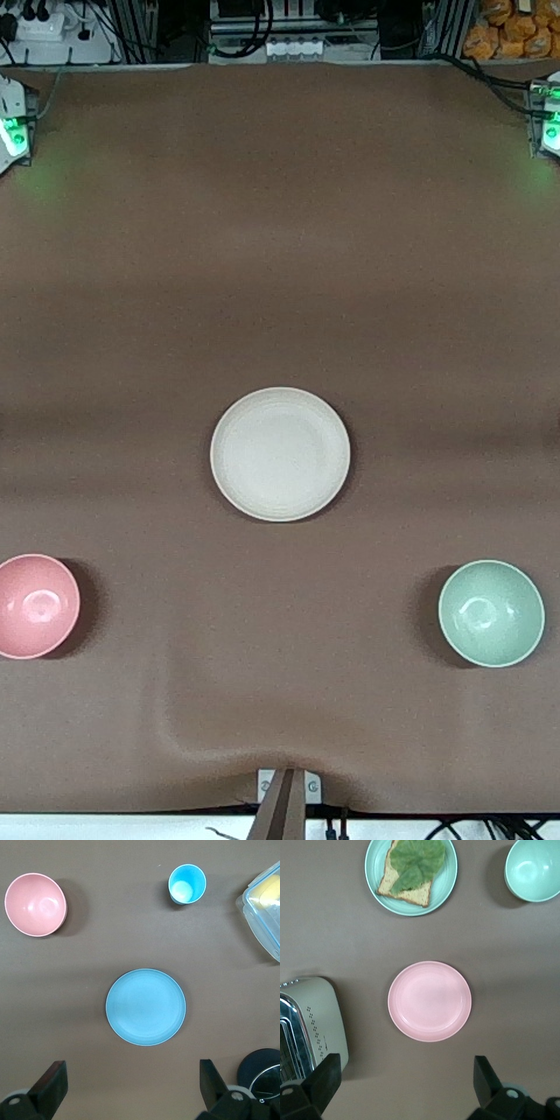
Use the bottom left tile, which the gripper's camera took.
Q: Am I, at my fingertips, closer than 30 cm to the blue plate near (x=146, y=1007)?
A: no
